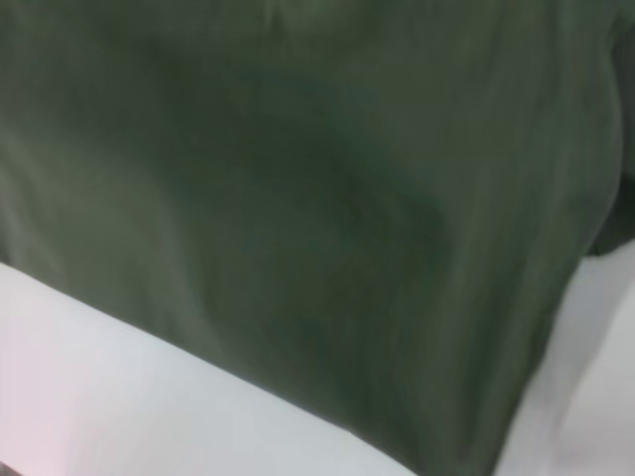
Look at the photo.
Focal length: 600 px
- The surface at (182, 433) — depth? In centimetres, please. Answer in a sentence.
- I'd estimate 27.3 centimeters.
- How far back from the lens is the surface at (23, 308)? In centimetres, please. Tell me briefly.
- Around 30.5 centimeters.
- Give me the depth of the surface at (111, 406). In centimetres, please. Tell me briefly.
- Estimated at 28.9 centimeters.
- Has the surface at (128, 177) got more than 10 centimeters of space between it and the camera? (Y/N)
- Y
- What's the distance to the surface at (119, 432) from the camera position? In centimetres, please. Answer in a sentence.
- I'd say 28.9 centimeters.
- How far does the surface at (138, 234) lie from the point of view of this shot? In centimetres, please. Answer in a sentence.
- I'd estimate 27.3 centimeters.
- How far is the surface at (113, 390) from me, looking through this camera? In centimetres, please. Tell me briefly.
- Close to 28.7 centimeters.
